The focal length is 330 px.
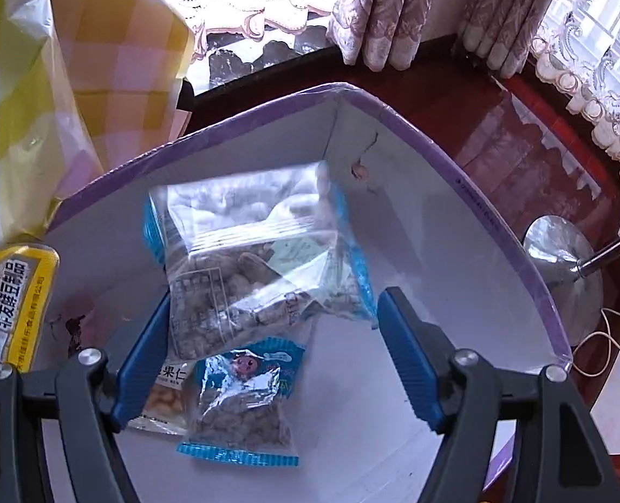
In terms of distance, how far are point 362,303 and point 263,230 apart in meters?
0.041

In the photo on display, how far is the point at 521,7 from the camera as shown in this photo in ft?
2.544

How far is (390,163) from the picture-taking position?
0.224 metres

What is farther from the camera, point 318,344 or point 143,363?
point 318,344

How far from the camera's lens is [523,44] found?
35.70 inches

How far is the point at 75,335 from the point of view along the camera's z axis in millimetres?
206

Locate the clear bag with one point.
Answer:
(258, 258)

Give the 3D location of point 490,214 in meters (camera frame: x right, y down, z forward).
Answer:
(0.110, -0.019, 0.180)

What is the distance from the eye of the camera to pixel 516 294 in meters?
0.181

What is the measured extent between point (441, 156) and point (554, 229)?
994mm

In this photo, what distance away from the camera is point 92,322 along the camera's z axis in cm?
21.7

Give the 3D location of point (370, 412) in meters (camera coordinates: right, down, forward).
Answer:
(0.048, 0.124, 0.231)

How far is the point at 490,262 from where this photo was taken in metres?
0.192

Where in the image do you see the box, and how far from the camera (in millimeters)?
(463, 187), 186 millimeters

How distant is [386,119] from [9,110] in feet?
0.811

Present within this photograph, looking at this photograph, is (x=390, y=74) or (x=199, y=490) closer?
(x=199, y=490)

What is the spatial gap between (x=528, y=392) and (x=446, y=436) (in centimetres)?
2.8

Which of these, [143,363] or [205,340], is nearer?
[143,363]

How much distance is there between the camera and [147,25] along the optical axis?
260mm
